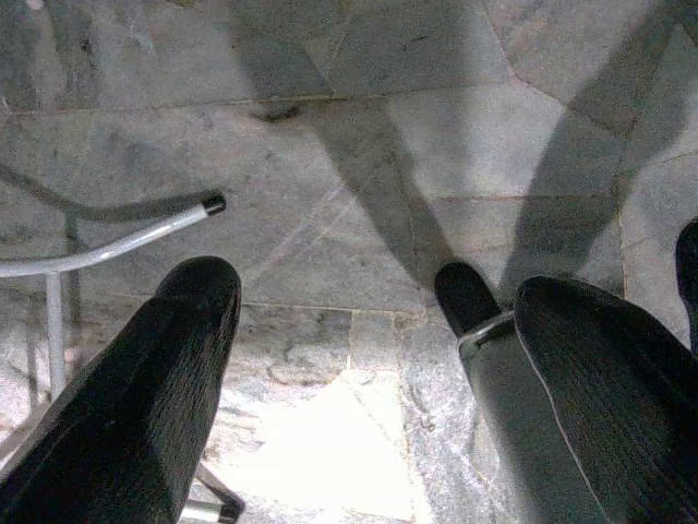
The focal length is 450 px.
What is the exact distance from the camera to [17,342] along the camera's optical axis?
74.1 centimetres

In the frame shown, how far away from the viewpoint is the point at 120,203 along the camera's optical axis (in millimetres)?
696

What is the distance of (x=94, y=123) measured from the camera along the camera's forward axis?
69.9cm

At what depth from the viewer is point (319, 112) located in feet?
2.069

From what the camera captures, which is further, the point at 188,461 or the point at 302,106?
the point at 302,106

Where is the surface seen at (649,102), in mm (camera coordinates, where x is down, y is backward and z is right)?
(-198, -554, 370)

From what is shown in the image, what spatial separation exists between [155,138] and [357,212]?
0.335 metres

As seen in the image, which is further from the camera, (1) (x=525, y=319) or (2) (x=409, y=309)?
(2) (x=409, y=309)

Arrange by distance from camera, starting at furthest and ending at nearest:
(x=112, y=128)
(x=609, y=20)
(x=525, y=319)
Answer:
(x=112, y=128)
(x=609, y=20)
(x=525, y=319)

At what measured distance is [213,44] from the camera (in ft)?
2.143

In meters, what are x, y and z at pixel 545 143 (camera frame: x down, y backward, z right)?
(-0.152, -0.579, 0.251)

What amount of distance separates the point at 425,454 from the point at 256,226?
0.408 meters

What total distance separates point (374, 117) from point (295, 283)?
0.261m

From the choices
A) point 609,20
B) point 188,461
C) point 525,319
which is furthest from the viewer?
point 609,20

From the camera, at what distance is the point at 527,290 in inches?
3.91

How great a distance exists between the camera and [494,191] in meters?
0.594

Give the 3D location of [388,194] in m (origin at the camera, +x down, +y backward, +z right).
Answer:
(-0.091, -0.619, 0.049)

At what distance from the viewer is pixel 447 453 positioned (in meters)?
0.621

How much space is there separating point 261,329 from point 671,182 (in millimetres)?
584

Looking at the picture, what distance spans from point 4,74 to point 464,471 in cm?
95.6

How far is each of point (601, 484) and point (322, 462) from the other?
650mm

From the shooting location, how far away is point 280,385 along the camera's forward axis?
0.666 metres

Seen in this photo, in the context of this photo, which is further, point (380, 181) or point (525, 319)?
point (380, 181)
